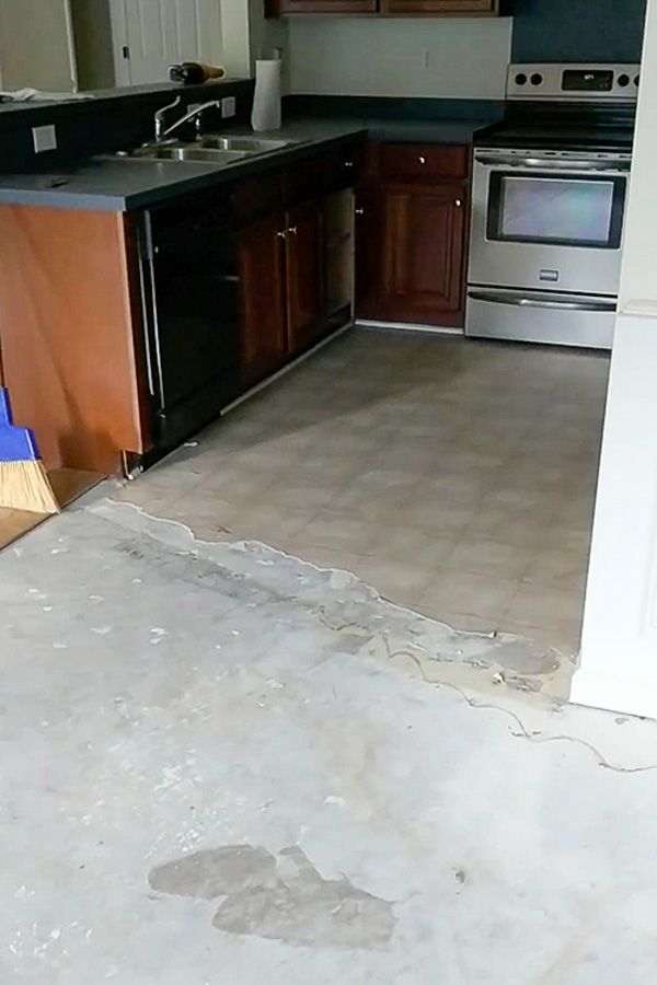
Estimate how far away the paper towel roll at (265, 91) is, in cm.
458.2
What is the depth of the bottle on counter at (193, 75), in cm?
439.5
